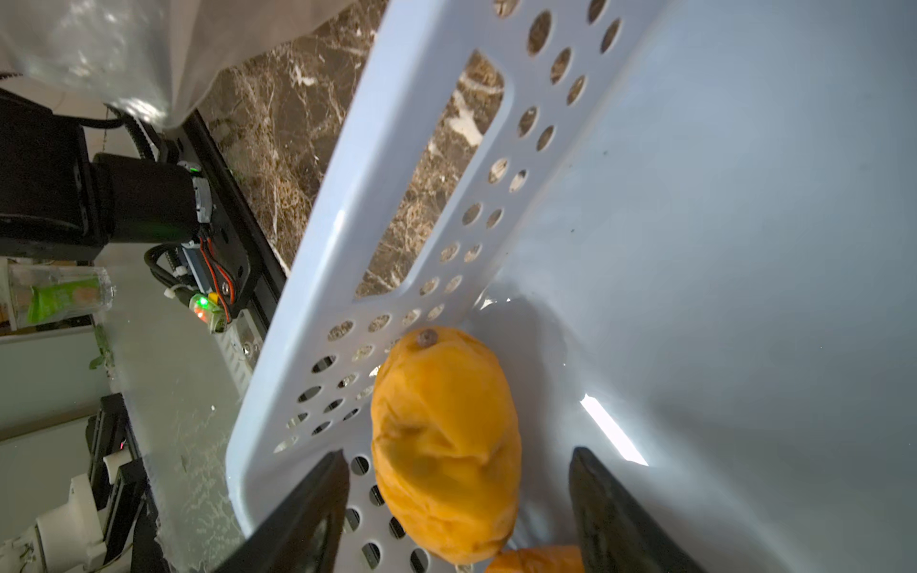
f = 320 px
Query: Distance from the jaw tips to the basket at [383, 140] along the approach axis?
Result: 0.8 centimetres
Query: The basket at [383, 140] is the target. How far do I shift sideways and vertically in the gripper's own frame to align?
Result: 1.6 centimetres left; 8.3 centimetres up
